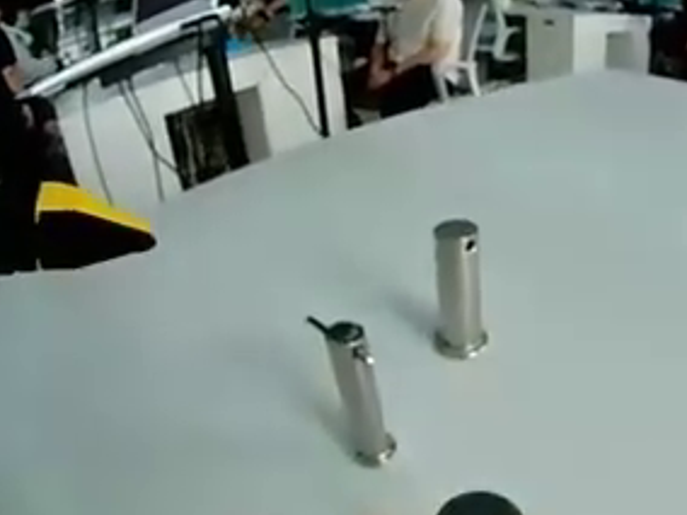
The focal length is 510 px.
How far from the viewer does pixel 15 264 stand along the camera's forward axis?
0.507 ft

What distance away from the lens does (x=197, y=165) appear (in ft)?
7.79

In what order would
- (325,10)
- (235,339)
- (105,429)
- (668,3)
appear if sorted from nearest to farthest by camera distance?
(105,429)
(235,339)
(325,10)
(668,3)

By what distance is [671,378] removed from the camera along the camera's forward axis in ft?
0.64

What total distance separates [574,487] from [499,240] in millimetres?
196

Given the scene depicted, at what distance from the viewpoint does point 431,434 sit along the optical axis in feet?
0.65

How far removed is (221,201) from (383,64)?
1.97m

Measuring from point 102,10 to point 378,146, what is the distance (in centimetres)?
459.2

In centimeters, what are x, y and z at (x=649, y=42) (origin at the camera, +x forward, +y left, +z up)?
(312.2, -219.5, 170.0)

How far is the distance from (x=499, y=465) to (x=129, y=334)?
236 millimetres

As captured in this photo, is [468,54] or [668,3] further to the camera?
[668,3]

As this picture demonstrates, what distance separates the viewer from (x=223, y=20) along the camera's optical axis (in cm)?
55.5

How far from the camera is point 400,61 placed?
7.241ft

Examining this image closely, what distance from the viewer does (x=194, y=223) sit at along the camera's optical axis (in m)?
0.44

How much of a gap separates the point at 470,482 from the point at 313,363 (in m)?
0.10

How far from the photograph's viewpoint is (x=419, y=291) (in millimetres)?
293

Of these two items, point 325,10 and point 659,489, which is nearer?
point 659,489

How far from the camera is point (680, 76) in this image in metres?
3.05

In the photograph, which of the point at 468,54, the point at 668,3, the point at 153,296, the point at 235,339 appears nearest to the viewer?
the point at 235,339

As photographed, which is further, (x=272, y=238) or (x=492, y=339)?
(x=272, y=238)

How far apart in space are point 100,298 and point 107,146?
64.04 inches

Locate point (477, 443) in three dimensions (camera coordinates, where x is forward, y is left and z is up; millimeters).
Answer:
(189, -52, -74)

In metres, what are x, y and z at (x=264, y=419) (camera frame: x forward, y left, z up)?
(0.223, 0.037, -0.072)
